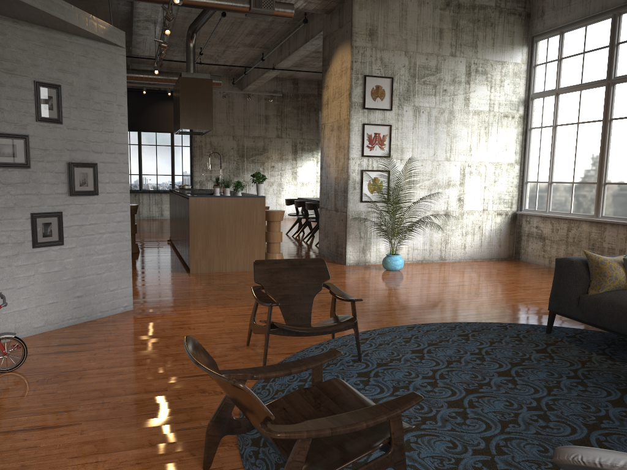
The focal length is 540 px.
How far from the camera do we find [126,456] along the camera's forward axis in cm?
306

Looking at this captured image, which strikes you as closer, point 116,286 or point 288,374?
point 288,374

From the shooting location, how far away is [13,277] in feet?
16.7

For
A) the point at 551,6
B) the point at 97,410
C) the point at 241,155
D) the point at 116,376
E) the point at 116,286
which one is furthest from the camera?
the point at 241,155

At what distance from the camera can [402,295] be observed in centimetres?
745

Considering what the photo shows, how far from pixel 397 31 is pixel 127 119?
558 centimetres

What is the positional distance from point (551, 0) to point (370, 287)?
6512mm

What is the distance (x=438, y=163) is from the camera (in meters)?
10.2

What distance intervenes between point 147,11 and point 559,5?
761 centimetres

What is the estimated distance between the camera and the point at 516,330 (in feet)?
19.0

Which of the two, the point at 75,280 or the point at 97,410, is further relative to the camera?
the point at 75,280

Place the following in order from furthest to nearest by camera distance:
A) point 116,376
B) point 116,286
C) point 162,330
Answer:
point 116,286, point 162,330, point 116,376

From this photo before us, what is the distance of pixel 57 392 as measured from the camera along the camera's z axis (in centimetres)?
393

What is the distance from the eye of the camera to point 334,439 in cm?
267

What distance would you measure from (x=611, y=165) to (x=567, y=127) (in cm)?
123

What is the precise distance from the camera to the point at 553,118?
32.9ft

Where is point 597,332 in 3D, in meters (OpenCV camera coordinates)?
(3.02, 0.85, 5.75)

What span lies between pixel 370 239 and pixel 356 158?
4.93 ft

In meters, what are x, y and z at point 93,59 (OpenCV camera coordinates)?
(-2.29, -2.01, 5.64)

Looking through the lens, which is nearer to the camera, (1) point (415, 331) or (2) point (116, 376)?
(2) point (116, 376)

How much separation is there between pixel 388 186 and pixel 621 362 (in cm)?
511

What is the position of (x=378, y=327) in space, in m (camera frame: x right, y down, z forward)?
(0.70, 0.80, 5.80)

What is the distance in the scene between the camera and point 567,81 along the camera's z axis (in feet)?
31.8
